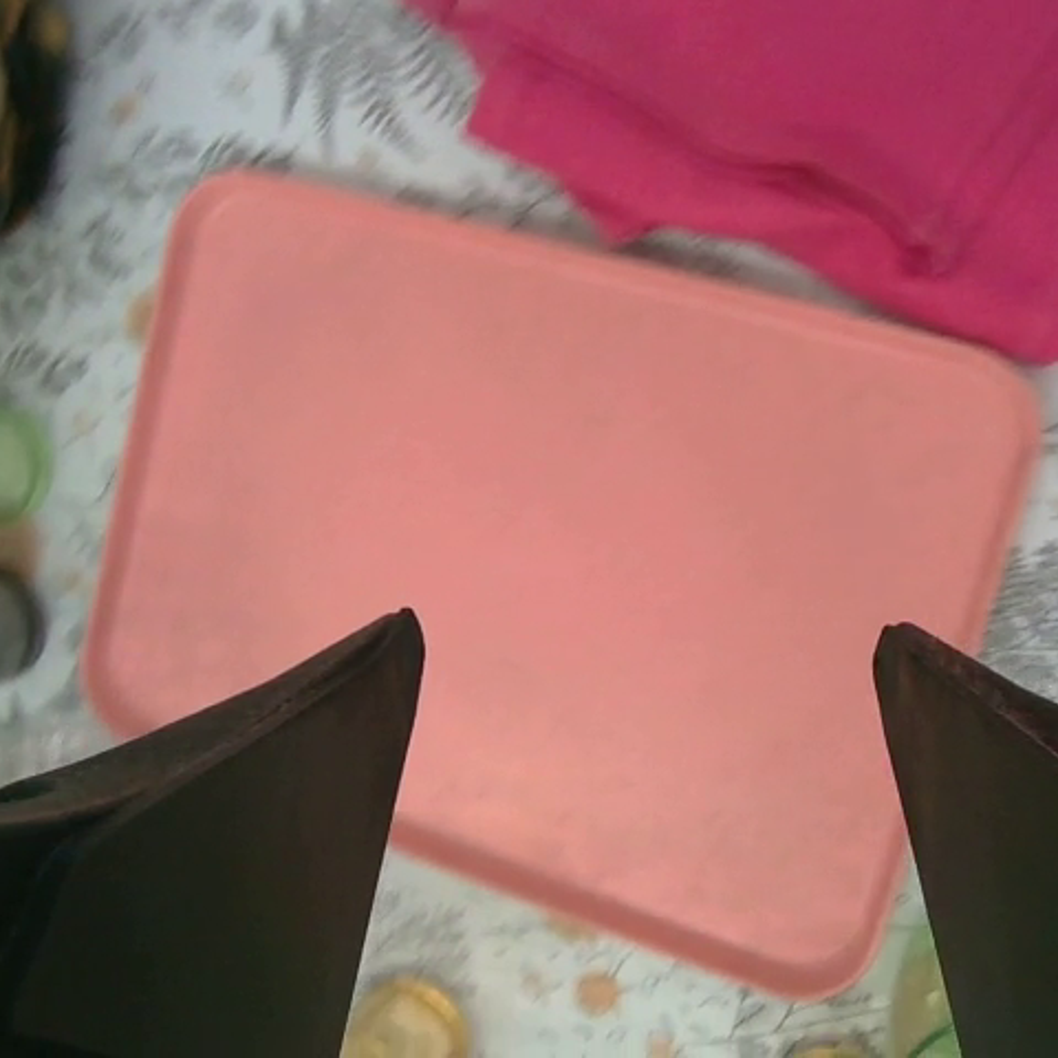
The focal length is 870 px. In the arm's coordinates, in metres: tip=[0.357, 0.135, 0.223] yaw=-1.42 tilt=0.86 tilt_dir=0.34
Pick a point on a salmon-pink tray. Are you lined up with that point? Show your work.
Salmon-pink tray: pixel (655, 494)
Where the gripper would land, going straight down: (763, 561)
Offset right in the picture ≈ -0.044 m
Offset up in the picture ≈ 0.027 m
Picture right, in the arm's axes = (cos(yaw), sin(yaw)) = (cos(-1.42), sin(-1.42)) = (0.150, -0.989)
Picture up, in the arm's axes = (-sin(yaw), cos(yaw)) = (0.989, 0.150)
Move = offset right × picture right + offset up × picture up = -0.044 × (0.150, -0.989) + 0.027 × (0.989, 0.150) = (0.020, 0.048) m
Goal = tip + move = (0.357, 0.135) + (0.020, 0.048) = (0.377, 0.183) m
Length of the move = √(0.020² + 0.048²) = 0.052 m
Lined up (within 0.02 m)? 0.052 ≥ 0.02, so no
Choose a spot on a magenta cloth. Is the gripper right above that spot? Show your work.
Magenta cloth: pixel (1012, 170)
Where the gripper would land, going straight down: (763, 561)
Offset right in the picture ≈ 0.091 m
Offset up in the picture ≈ 0.144 m
Picture right, in the arm's axes = (cos(yaw), sin(yaw)) = (cos(-1.42), sin(-1.42)) = (0.150, -0.989)
Picture up, in the arm's axes = (-sin(yaw), cos(yaw)) = (0.989, 0.150)
Move = offset right × picture right + offset up × picture up = 0.091 × (0.150, -0.989) + 0.144 × (0.989, 0.150) = (0.156, -0.068) m
Goal = tip + move = (0.357, 0.135) + (0.156, -0.068) = (0.513, 0.067) m
Length of the move = √(0.156² + (-0.068)²) = 0.170 m
Lined up (within 0.02 m)? 0.170 ≥ 0.02, so no
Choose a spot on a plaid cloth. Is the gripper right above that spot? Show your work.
Plaid cloth: pixel (7, 45)
Where the gripper would land, going straight down: (763, 561)
Offset right in the picture ≈ -0.315 m
Offset up in the picture ≈ 0.217 m
Picture right, in the arm's axes = (cos(yaw), sin(yaw)) = (cos(-1.42), sin(-1.42)) = (0.150, -0.989)
Picture up, in the arm's axes = (-sin(yaw), cos(yaw)) = (0.989, 0.150)
Move = offset right × picture right + offset up × picture up = -0.315 × (0.150, -0.989) + 0.217 × (0.989, 0.150) = (0.167, 0.344) m
Goal = tip + move = (0.357, 0.135) + (0.167, 0.344) = (0.524, 0.479) m
Length of the move = √(0.167² + 0.344²) = 0.382 m
Lined up (within 0.02 m)? 0.382 ≥ 0.02, so no
